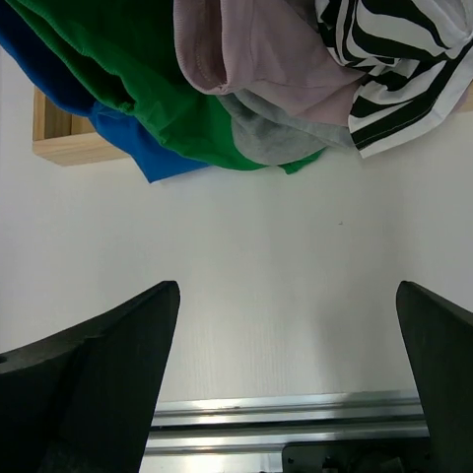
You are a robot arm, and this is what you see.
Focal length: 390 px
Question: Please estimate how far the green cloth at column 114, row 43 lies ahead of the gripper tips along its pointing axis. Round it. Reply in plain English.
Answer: About 18 cm along the axis.

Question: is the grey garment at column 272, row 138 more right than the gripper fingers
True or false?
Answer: False

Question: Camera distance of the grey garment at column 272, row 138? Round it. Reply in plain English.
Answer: Close to 41 cm.

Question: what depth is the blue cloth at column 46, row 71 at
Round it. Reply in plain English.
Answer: It's 26 cm away.

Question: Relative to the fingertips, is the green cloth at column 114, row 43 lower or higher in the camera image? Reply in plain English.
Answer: In the camera image, the green cloth at column 114, row 43 appears higher than the fingertips.

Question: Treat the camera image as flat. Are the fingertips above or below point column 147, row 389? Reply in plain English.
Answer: The fingertips appear above point column 147, row 389 in the camera image.

